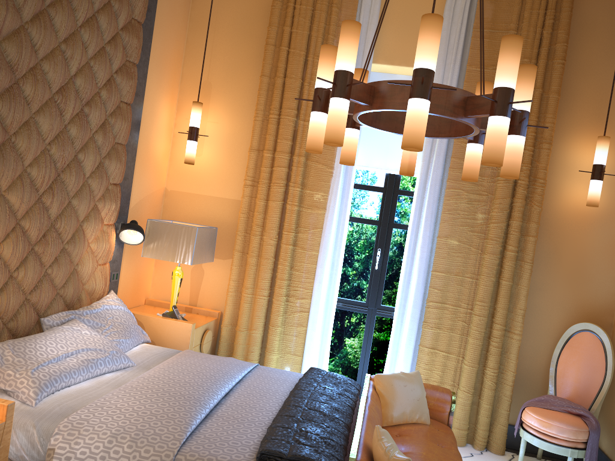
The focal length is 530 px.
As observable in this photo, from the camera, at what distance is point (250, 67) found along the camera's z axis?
4.69 m

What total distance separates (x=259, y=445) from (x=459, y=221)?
2568 millimetres

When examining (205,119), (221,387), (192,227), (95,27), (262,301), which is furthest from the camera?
(205,119)

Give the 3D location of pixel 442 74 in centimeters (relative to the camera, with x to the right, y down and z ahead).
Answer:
(110, -136, 432)

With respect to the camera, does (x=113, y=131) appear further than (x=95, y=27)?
Yes

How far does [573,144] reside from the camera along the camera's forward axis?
168 inches

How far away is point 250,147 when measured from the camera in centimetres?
448

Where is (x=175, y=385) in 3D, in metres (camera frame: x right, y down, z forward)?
(-0.72, 0.78, 2.89)

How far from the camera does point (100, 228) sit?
146 inches

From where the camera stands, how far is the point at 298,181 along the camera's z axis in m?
4.42

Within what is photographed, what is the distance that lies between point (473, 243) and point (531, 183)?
2.09ft

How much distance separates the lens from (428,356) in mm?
4336

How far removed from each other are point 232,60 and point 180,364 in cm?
276

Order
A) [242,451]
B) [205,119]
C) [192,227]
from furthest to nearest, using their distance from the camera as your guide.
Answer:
[205,119] → [192,227] → [242,451]

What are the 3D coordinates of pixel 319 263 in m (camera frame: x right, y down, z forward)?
(0.10, 0.18, 4.45)

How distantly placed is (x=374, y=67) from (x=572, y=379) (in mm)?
2983

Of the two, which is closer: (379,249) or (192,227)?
(192,227)

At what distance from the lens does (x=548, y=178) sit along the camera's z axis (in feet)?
14.1

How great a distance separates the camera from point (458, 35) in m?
4.28

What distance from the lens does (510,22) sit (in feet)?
13.7

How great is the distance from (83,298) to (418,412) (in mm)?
2365

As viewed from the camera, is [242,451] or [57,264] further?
[57,264]

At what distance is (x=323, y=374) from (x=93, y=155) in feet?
6.85
